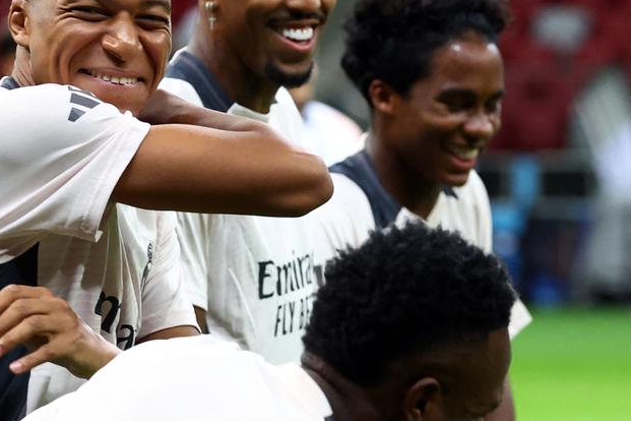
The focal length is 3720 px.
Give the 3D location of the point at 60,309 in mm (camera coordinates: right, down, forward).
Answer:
(-405, 157, 5902)

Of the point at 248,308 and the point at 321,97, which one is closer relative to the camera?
the point at 248,308

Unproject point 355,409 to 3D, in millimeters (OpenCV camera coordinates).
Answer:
(55, 275, 5156)

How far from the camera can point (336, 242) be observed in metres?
8.50

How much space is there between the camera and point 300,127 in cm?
924

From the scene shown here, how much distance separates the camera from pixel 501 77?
29.9 ft

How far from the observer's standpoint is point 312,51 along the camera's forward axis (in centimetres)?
850

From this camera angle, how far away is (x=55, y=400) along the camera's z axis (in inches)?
240

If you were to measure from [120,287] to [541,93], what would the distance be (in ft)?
124

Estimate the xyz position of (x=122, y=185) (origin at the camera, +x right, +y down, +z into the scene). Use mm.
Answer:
(-306, -40, 5890)

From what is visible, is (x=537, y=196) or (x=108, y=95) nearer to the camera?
(x=108, y=95)

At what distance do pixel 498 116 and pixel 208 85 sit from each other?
102 cm

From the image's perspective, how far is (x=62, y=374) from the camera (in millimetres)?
6207

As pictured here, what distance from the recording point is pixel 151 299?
6.76 metres

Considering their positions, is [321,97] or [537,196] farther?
[537,196]

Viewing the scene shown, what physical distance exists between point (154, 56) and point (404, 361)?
1.44m

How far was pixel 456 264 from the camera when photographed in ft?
17.2

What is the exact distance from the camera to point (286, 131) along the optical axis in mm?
8861

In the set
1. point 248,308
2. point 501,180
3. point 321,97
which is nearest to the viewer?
point 248,308

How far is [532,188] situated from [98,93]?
36.8 meters

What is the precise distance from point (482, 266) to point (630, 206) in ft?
124

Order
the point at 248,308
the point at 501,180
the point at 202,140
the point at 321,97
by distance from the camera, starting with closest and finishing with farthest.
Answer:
1. the point at 202,140
2. the point at 248,308
3. the point at 321,97
4. the point at 501,180

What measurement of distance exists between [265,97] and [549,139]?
117 feet
